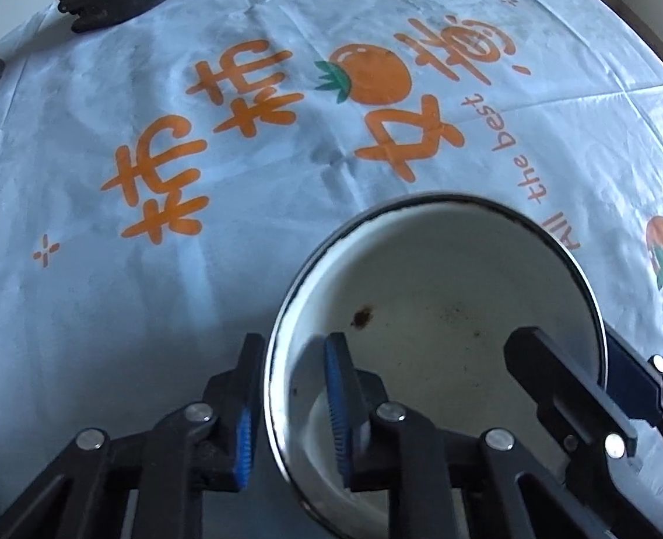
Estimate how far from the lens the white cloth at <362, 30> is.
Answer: 19.7 cm, roughly.
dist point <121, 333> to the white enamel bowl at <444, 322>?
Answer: It comes to 13.6 cm.
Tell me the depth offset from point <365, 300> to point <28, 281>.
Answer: The gap is 2.6 cm.
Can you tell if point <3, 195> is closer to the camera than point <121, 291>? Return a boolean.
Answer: False
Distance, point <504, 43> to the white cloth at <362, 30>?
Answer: approx 10.5 cm
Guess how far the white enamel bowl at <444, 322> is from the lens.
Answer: It's 12.8 cm away.
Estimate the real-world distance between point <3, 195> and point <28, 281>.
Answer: I'd say 8.5 cm.
